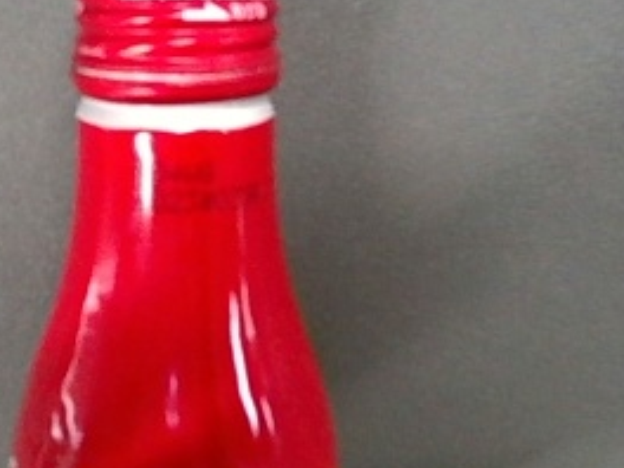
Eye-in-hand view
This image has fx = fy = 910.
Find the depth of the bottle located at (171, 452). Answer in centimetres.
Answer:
11.3
